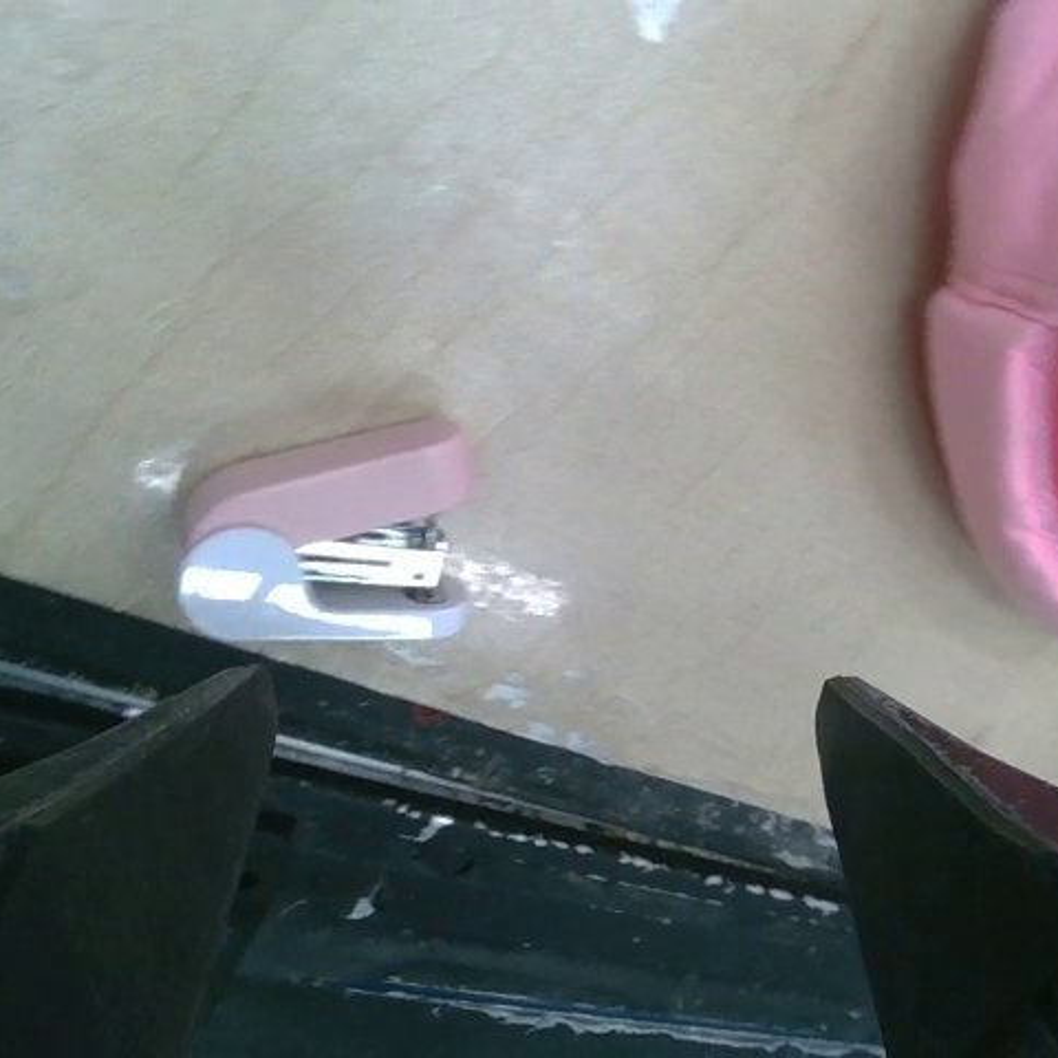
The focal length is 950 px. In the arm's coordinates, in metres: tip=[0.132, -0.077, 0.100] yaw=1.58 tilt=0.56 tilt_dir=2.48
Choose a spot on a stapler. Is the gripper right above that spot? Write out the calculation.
Stapler: pixel (316, 549)
Spot straight below the gripper: (432, 515)
Offset right in the picture ≈ -0.026 m
Offset up in the picture ≈ -0.005 m
Picture right, in the arm's axes = (cos(yaw), sin(yaw)) = (cos(1.58), sin(1.58)) = (-0.009, 1.000)
Picture up, in the arm's axes = (-sin(yaw), cos(yaw)) = (-1.000, -0.009)
Move = offset right · picture right + offset up · picture up = -0.026 · (-0.009, 1.000) + (-0.005) · (-1.000, -0.009) = (0.005, -0.026) m
New position = tip + move = (0.132, -0.077) + (0.005, -0.026) = (0.137, -0.103) m
Length of the move = √(0.005² + (-0.026)²) = 0.026 m
Lined up (within 0.02 m)? 0.026 ≥ 0.02, so no
